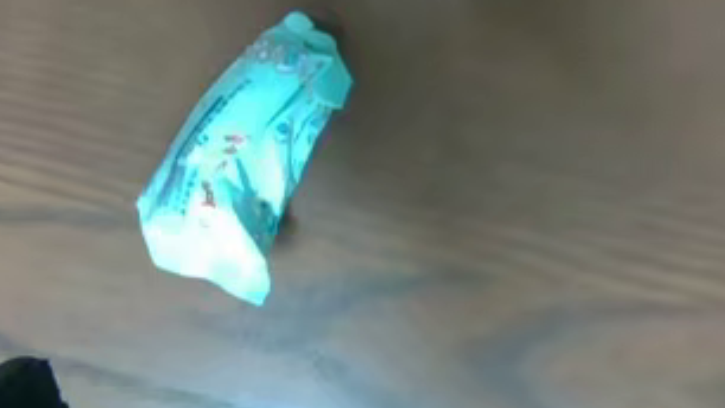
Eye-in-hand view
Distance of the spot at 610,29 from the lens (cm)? approx. 35.5cm
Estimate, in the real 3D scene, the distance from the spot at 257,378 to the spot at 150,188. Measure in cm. approx. 9.3cm
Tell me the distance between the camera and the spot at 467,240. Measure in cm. approx. 34.6cm
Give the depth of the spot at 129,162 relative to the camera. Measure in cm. approx. 35.0cm
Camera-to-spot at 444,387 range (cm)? approx. 34.1cm
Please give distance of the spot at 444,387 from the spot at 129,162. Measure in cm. approx. 17.0cm
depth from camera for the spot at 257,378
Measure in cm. approx. 34.2cm
